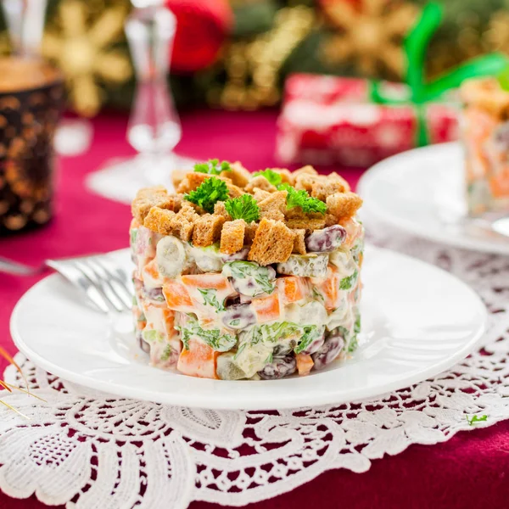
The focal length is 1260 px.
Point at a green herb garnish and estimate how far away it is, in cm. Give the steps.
Position in the image: (302, 200)
Opposite edges: (277, 187), (326, 211)
Size in the image = sqrt((326 - 277)**2 + (211 - 187)**2) = 55 px
Physical size ~ 2.0 cm
Depth = focal length * physical size / size in the image = 1260 * 2.0 / 55 = 45.8 cm
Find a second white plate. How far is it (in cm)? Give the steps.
Position in the image: (384, 355)
Opposite edges: (25, 352), (483, 332)
Size in the image = sqrt((483 - 25)**2 + (352 - 332)**2) = 458 px
Physical size ~ 17.9 cm
Depth = focal length * physical size / size in the image = 1260 * 17.9 / 458 = 49.2 cm
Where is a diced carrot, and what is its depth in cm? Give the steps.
Position in the image: (207, 282)
Opposite edges: (181, 279), (231, 285)
Size in the image = sqrt((231 - 181)**2 + (285 - 279)**2) = 50 px
Physical size ~ 1.8 cm
Depth = focal length * physical size / size in the image = 1260 * 1.8 / 50 = 45.4 cm
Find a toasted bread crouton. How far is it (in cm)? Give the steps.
Position in the image: (271, 243)
Opposite edges: (257, 262), (284, 225)
Size in the image = sqrt((284 - 257)**2 + (262 - 225)**2) = 46 px
Physical size ~ 1.7 cm
Depth = focal length * physical size / size in the image = 1260 * 1.7 / 46 = 46.6 cm
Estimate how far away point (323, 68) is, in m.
0.974
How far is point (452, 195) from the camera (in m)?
0.709
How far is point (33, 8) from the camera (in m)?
0.766
